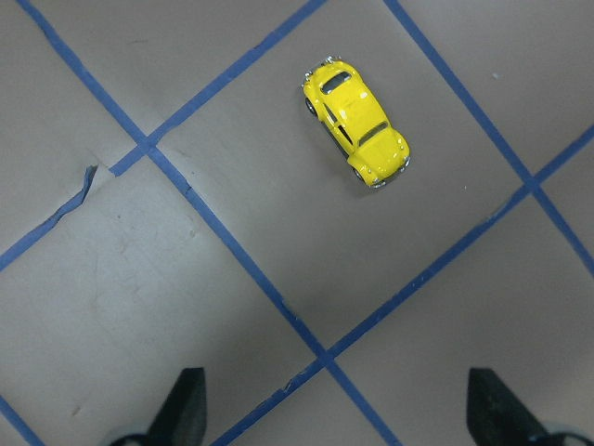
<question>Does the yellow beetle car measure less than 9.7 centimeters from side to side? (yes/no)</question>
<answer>Yes</answer>
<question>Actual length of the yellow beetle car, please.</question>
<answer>11.3 centimeters</answer>
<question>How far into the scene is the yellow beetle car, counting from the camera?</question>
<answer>34.4 centimeters</answer>
